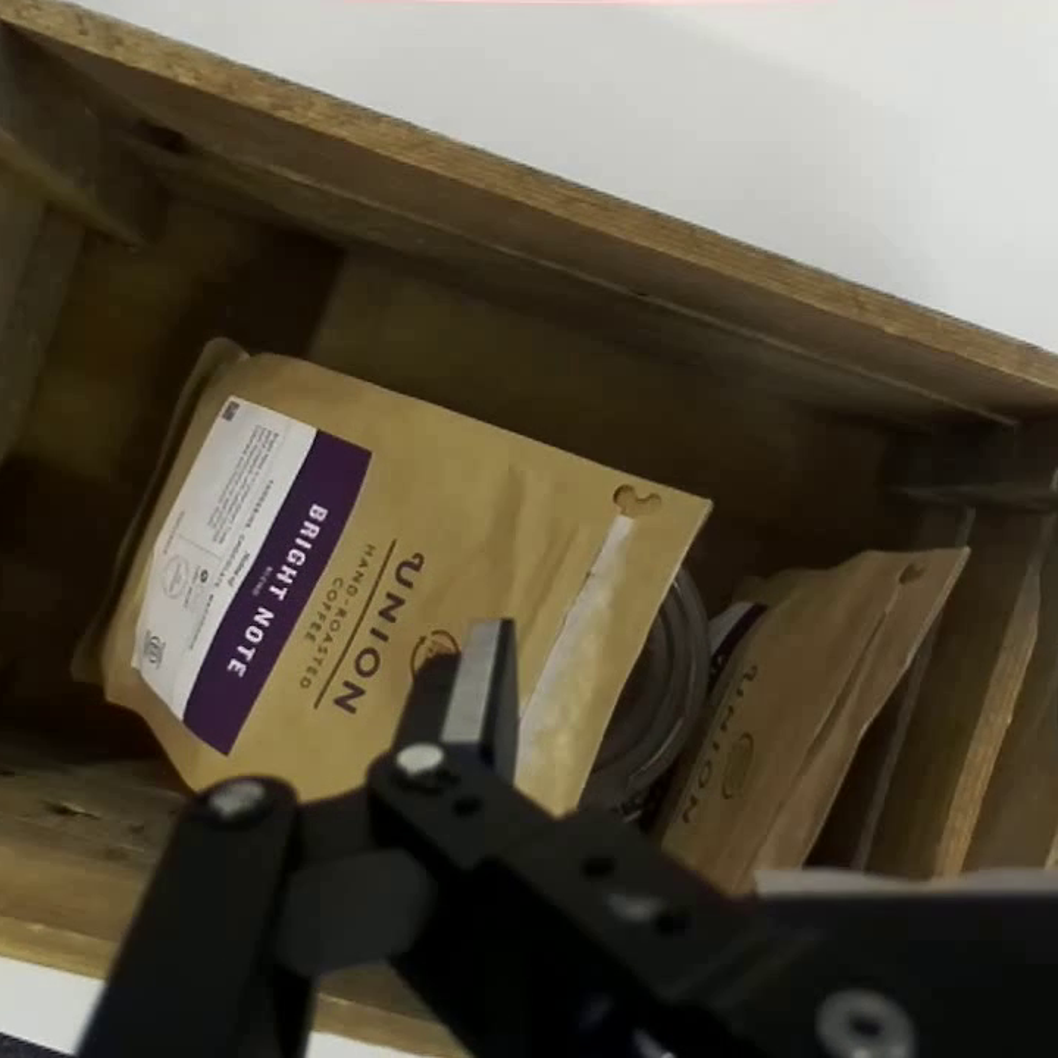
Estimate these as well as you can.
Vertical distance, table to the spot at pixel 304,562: 0.097 metres
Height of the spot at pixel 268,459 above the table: 0.078 metres
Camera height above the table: 0.390 metres
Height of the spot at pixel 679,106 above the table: 0.000 metres
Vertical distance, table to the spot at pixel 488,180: 0.142 metres
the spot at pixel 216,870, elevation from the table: 0.292 metres
